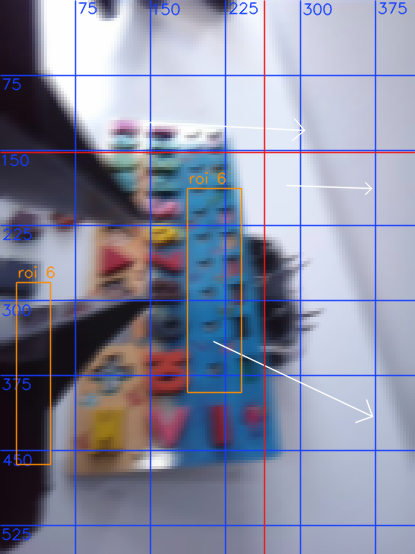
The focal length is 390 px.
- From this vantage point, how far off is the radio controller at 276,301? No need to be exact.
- 45 centimeters.
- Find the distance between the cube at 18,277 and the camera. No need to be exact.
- 35 centimeters.
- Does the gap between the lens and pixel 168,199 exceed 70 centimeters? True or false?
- False.
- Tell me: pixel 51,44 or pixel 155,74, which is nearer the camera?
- Pixel 51,44.
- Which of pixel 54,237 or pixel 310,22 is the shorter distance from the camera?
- Pixel 54,237.
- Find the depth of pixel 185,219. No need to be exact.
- 46 centimeters.
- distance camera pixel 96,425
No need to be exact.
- 31 centimeters.
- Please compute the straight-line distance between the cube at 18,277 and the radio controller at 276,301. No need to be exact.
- 27 centimeters.
